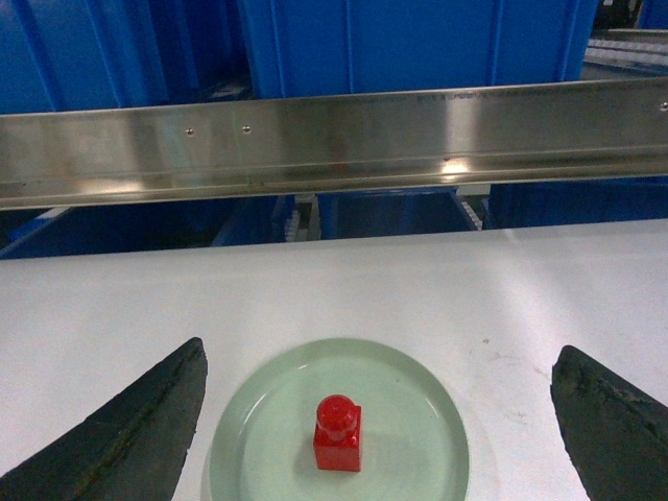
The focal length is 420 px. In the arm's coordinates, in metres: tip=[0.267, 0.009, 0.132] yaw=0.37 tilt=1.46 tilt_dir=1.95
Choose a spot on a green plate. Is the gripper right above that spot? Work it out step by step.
Green plate: at (418, 418)
Going straight down, the gripper lands: below the image
Offset right in the image ≈ 0.036 m
Offset up in the image ≈ 0.121 m
Image right, in the arm's axes = (cos(yaw), sin(yaw)) = (cos(0.37), sin(0.37)) = (0.932, 0.362)
Image up, in the arm's axes = (-sin(yaw), cos(yaw)) = (-0.362, 0.932)
Move = offset right × image right + offset up × image up = 0.036 × (0.932, 0.362) + 0.121 × (-0.362, 0.932) = (-0.010, 0.126) m
New position = tip + move = (0.267, 0.009) + (-0.010, 0.126) = (0.257, 0.135) m
Distance to move = √((-0.010)² + 0.126²) = 0.126 m
Lined up (within 0.02 m)? 0.126 ≥ 0.02, so no
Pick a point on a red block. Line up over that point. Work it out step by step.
Red block: at (336, 432)
Going straight down, the gripper lands: below the image
Offset right in the image ≈ -0.024 m
Offset up in the image ≈ 0.083 m
Image right, in the arm's axes = (cos(yaw), sin(yaw)) = (cos(0.37), sin(0.37)) = (0.932, 0.362)
Image up, in the arm's axes = (-sin(yaw), cos(yaw)) = (-0.362, 0.932)
Move = offset right × image right + offset up × image up = -0.024 × (0.932, 0.362) + 0.083 × (-0.362, 0.932) = (-0.052, 0.069) m
New position = tip + move = (0.267, 0.009) + (-0.052, 0.069) = (0.215, 0.078) m
Distance to move = √((-0.052)² + 0.069²) = 0.086 m
Lined up before moving (within 0.02 m)? 0.086 ≥ 0.02, so no
